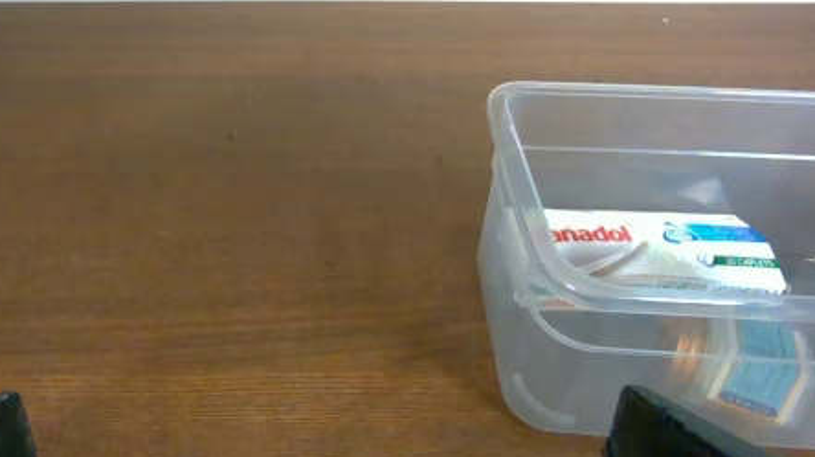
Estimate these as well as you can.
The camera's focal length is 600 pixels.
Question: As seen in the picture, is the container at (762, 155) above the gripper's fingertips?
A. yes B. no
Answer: A. yes

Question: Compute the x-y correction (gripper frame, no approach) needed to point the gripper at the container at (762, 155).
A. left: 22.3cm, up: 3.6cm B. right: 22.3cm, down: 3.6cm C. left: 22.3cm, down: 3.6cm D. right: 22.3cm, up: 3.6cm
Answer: B. right: 22.3cm, down: 3.6cm

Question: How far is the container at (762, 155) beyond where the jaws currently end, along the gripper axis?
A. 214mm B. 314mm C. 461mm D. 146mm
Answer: A. 214mm

